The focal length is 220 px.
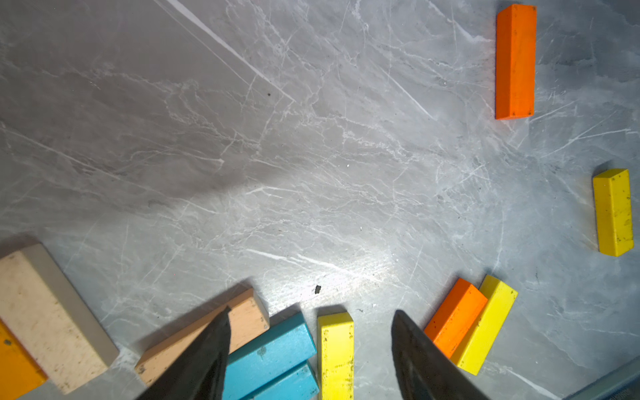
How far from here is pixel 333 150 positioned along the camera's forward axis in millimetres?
184

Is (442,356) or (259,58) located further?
(259,58)

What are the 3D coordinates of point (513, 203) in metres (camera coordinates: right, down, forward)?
(0.208, 0.007, 0.232)

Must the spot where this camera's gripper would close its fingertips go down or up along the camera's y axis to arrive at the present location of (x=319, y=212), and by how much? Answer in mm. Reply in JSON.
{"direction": "up", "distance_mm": 38}

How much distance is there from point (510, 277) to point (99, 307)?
37.3 centimetres

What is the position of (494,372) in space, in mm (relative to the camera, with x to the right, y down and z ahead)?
(205, 186, 252)

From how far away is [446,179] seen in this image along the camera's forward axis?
21.1 cm

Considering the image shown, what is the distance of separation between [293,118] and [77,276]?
0.182 m

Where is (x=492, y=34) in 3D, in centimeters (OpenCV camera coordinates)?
(16.7, -14.1, 20.7)

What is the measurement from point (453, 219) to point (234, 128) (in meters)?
0.213

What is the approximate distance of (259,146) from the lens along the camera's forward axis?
0.171 metres

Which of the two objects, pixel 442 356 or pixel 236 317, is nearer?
pixel 442 356

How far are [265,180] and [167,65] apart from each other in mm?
97

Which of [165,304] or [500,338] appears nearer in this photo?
[165,304]

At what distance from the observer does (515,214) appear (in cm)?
23.3

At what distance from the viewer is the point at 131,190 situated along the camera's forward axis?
6.08 inches

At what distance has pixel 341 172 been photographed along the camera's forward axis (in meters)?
0.187

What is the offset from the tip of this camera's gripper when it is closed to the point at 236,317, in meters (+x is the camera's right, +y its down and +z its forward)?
(-0.056, 0.033, 0.069)

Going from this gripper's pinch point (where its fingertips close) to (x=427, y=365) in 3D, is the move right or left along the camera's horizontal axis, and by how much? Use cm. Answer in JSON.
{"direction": "right", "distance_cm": 3.6}

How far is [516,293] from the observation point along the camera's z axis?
22.6 cm

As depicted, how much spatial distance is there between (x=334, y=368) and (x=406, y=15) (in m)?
0.284

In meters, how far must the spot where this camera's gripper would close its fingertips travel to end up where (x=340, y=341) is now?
0.113

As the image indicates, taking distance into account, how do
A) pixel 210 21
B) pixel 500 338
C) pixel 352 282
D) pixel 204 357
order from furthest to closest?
pixel 500 338 → pixel 352 282 → pixel 210 21 → pixel 204 357

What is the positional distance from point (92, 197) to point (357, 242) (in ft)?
0.642

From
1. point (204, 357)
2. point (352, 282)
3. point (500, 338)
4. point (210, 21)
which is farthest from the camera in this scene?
point (500, 338)

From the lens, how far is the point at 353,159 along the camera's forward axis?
18.9 cm

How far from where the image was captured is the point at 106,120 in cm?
14.7
